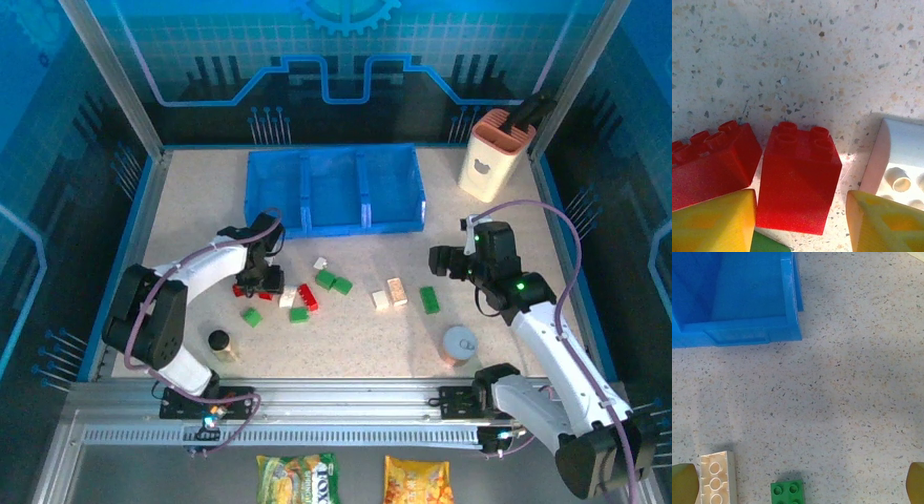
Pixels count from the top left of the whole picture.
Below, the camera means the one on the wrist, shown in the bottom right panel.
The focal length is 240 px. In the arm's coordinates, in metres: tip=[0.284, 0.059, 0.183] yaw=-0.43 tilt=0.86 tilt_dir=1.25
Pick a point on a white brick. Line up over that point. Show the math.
White brick: at (717, 484)
Spot straight below the gripper: (822, 481)
Gap right in the image ≈ -0.110 m
Gap up in the image ≈ -0.003 m
Image right, in the arm's axes = (cos(yaw), sin(yaw)) = (cos(-0.43), sin(-0.43)) = (0.909, -0.417)
Image up, in the arm's axes = (-sin(yaw), cos(yaw)) = (0.417, 0.909)
Move = gap right × image right + gap up × image up = -0.110 × (0.909, -0.417) + (-0.003) × (0.417, 0.909) = (-0.101, 0.043) m
New position = tip + move = (0.284, 0.059) + (-0.101, 0.043) = (0.183, 0.102) m
Distance to move = √((-0.101)² + 0.043²) = 0.110 m
Lined up to begin with (within 0.02 m)? 0.110 ≥ 0.02, so no
